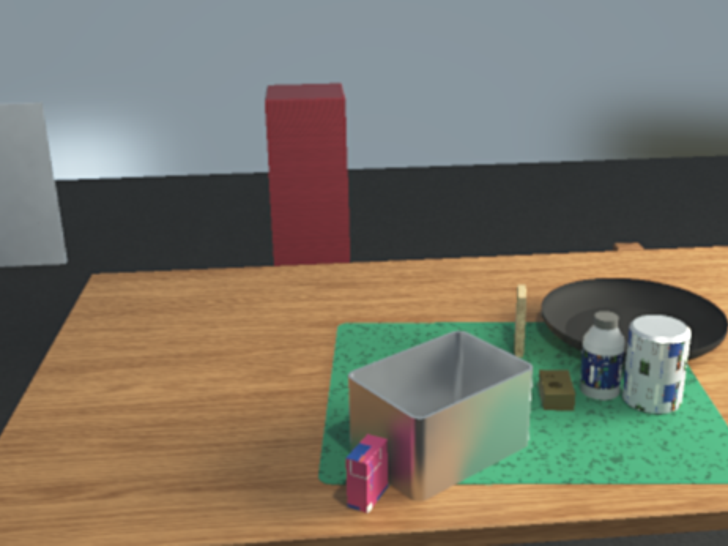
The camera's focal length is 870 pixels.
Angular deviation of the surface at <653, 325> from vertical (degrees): 90 deg
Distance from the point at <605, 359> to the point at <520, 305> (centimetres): 15.4 cm
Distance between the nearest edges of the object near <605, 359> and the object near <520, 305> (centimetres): 10.2 cm
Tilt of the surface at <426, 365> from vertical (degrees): 0 deg
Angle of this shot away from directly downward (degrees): 68 deg
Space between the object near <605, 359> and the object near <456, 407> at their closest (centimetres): 14.1 cm
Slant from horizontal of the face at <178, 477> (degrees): 0 deg
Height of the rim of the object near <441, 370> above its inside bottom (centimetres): 10.2 cm
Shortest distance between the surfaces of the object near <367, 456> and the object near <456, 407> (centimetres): 0.6 cm
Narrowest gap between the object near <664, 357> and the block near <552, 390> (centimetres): 6.7 cm
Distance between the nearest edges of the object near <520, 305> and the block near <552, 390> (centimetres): 8.0 cm
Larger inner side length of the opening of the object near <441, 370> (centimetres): 17.9 cm
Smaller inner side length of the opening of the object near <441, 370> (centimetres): 12.6 cm
